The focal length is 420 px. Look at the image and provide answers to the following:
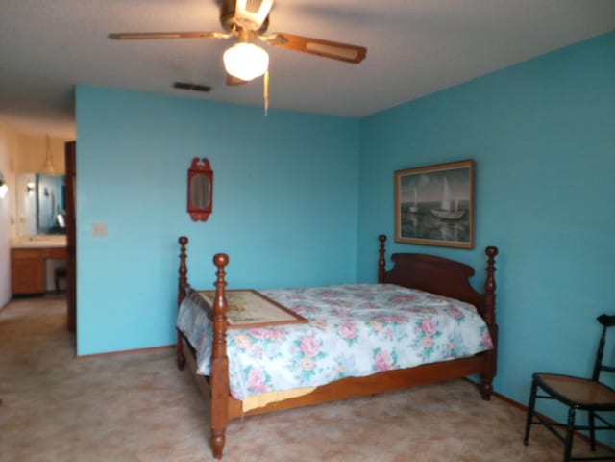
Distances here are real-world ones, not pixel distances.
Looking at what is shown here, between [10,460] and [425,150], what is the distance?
3719 millimetres

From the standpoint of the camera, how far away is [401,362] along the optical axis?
106 inches

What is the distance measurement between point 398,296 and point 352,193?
5.83 feet

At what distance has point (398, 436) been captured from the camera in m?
2.55

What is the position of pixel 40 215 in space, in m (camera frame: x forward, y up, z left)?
(6.56, 0.25, 4.20)

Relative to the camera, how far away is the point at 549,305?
9.18 ft

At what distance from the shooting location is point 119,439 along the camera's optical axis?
8.05 ft

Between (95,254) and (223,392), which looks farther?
(95,254)

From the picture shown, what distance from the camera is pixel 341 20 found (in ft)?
7.89

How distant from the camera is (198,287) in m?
4.21

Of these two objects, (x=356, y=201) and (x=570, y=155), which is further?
(x=356, y=201)

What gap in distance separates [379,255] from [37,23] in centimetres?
345

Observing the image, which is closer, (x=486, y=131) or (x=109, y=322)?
(x=486, y=131)

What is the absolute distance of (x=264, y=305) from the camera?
3.00 metres

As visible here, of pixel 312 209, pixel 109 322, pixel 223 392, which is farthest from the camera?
pixel 312 209

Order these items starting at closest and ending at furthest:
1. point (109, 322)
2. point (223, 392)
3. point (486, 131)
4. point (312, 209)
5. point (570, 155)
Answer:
1. point (223, 392)
2. point (570, 155)
3. point (486, 131)
4. point (109, 322)
5. point (312, 209)

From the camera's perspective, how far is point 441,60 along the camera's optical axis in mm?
2979

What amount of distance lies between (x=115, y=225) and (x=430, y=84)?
10.2 ft

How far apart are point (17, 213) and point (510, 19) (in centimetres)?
688

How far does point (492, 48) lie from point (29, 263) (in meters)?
6.45

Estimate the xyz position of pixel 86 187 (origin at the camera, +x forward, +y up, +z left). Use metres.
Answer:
(3.77, 0.40, 2.00)

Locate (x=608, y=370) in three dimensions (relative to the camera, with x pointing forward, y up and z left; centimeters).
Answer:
(234, -78, -169)

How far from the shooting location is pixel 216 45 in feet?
9.11
